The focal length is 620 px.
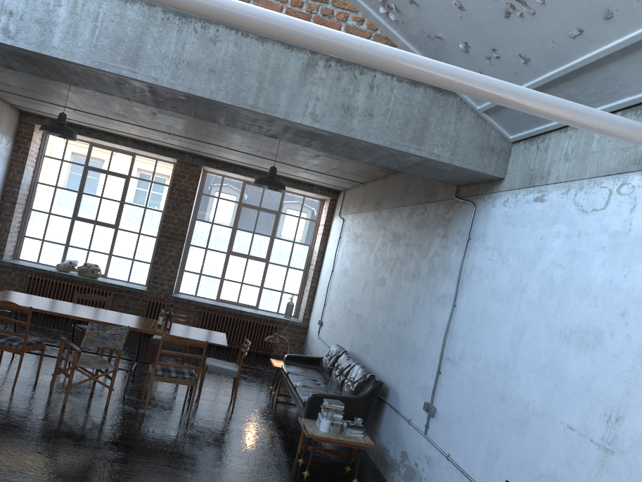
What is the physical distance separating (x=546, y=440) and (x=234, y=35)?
4.08 meters

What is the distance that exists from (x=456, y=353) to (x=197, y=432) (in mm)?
3242

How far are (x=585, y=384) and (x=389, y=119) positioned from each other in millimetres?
2845

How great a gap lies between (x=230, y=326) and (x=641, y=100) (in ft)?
34.9

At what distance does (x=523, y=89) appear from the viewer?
2.48 metres

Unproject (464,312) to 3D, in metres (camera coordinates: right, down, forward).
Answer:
(1.41, 0.70, 6.09)

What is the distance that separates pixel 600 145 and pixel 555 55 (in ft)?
2.38

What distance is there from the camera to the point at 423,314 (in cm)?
716

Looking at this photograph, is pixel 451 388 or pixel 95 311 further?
pixel 95 311

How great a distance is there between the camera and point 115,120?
11114 mm

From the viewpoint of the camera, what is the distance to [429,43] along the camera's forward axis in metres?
5.39

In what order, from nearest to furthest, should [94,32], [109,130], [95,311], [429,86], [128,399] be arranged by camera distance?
1. [94,32]
2. [429,86]
3. [128,399]
4. [95,311]
5. [109,130]

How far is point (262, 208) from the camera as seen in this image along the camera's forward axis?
14573 mm

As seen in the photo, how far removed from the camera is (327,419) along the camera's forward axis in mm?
6929

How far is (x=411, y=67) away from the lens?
2.39m

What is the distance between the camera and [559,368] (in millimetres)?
4338

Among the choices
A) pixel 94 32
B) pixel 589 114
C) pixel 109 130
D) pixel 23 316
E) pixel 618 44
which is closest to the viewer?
pixel 589 114

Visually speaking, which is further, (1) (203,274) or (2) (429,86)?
(1) (203,274)

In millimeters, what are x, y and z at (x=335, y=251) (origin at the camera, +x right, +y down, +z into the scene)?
(294, 220, 12964)

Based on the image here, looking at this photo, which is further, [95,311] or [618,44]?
[95,311]

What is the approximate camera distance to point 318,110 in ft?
18.3

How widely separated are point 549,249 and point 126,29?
3.90 metres

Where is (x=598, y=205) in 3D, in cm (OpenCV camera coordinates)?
(194, -25, 432)
